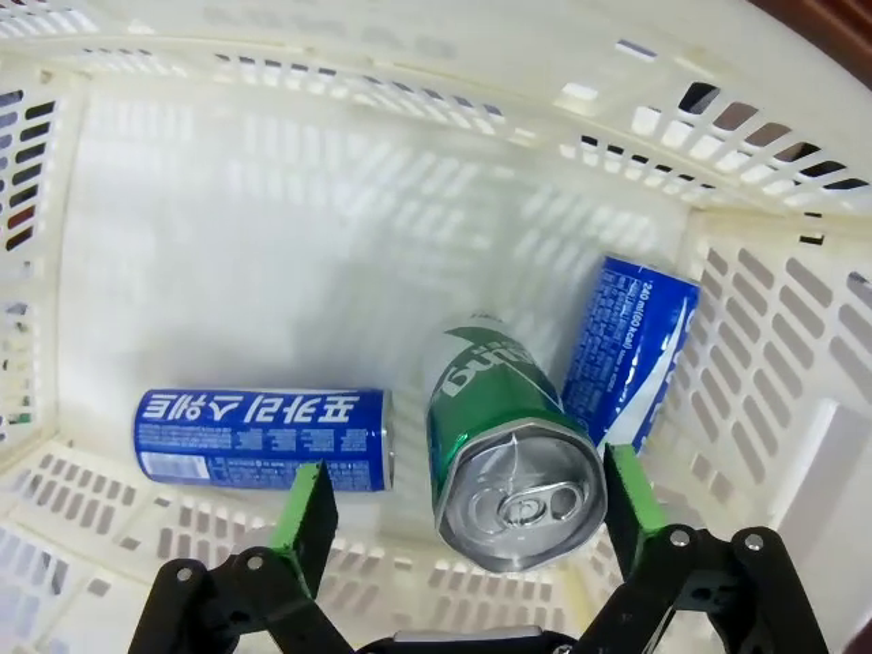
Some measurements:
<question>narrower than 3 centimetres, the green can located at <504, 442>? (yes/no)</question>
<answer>No</answer>
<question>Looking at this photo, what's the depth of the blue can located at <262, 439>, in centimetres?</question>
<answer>21.6 centimetres</answer>
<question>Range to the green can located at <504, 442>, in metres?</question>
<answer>0.128 metres</answer>
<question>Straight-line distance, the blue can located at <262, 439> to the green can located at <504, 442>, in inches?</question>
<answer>5.3 inches</answer>
